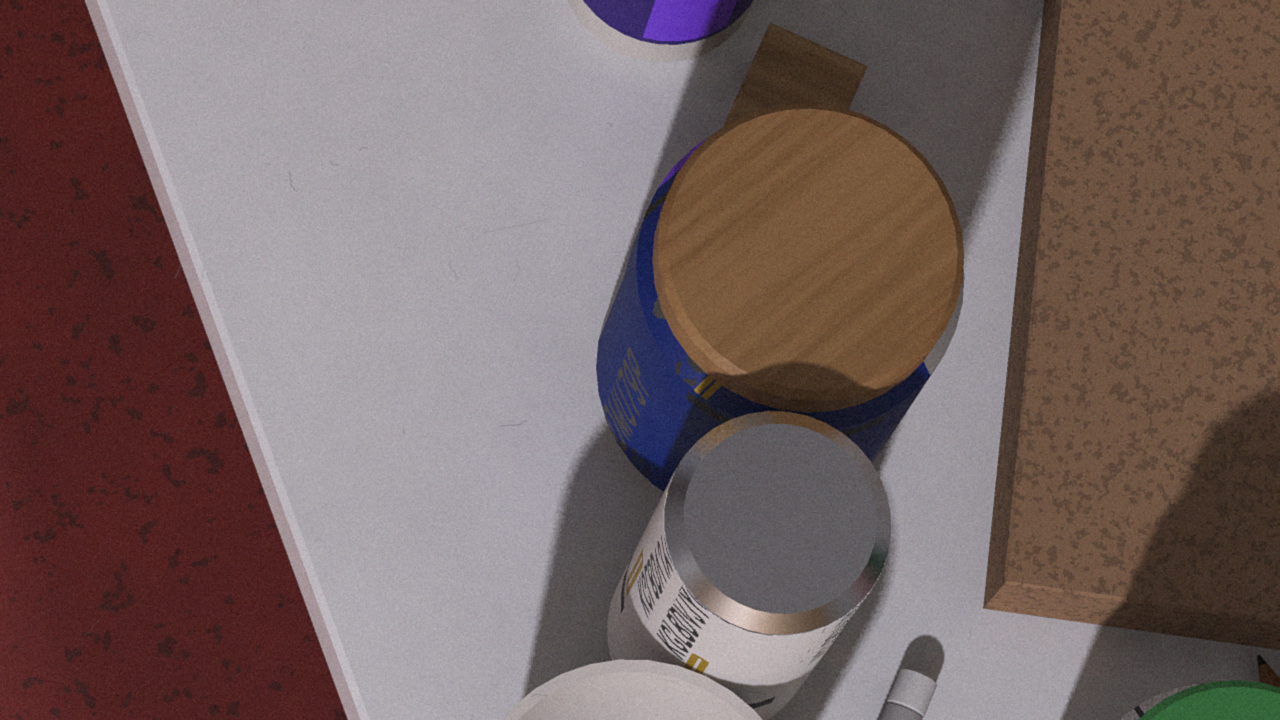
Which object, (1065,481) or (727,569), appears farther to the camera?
(1065,481)

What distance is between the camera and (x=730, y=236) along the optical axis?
116.4 centimetres

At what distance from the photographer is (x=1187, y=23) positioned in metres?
1.286

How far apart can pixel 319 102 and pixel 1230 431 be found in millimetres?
251

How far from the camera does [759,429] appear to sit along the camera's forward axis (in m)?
1.137

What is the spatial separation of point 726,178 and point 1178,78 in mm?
168

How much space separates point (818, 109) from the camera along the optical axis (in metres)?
1.175

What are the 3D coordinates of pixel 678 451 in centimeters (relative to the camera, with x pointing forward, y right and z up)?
(122.5, 1.0, -2.3)

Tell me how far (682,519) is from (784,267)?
0.072 m

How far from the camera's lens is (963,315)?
1.291 m

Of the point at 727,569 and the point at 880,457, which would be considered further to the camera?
the point at 880,457

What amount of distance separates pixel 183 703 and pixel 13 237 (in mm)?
194

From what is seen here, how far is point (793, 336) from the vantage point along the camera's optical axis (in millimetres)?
1159

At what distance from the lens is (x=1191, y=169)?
1276 mm

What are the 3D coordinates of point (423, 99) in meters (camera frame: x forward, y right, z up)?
(1.290, -0.057, 0.068)

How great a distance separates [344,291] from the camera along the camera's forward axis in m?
1.274

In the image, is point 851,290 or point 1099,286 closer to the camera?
point 851,290

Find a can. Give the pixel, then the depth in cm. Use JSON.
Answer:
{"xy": [755, 557], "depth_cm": 112.9}
